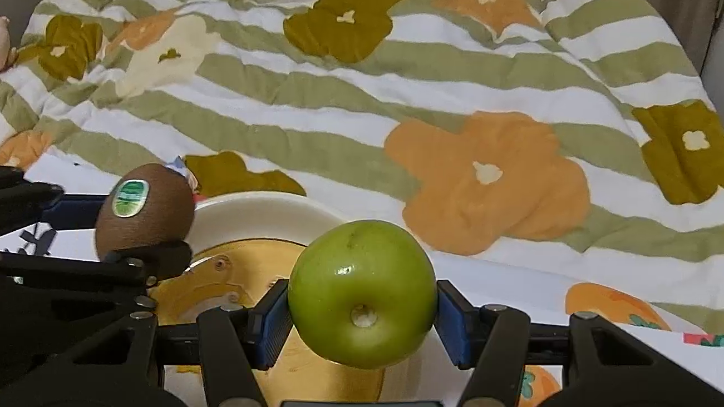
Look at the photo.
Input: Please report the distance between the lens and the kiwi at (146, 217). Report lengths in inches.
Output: approximately 7 inches
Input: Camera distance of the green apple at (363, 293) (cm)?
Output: approximately 12 centimeters
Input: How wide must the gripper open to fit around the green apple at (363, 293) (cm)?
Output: approximately 5 centimeters
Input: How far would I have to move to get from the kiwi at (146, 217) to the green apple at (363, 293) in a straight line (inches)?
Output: approximately 5 inches
